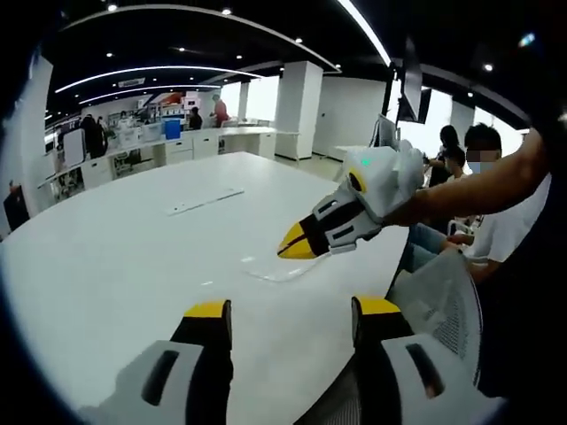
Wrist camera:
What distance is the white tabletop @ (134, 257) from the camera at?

Roughly 328 mm

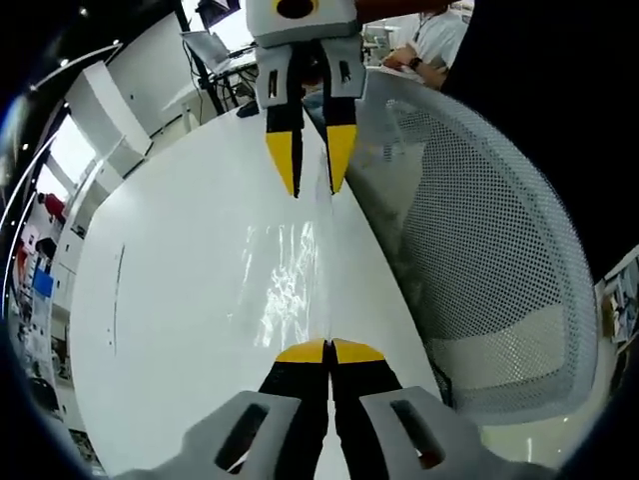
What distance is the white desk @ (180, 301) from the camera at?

Roughly 272 mm

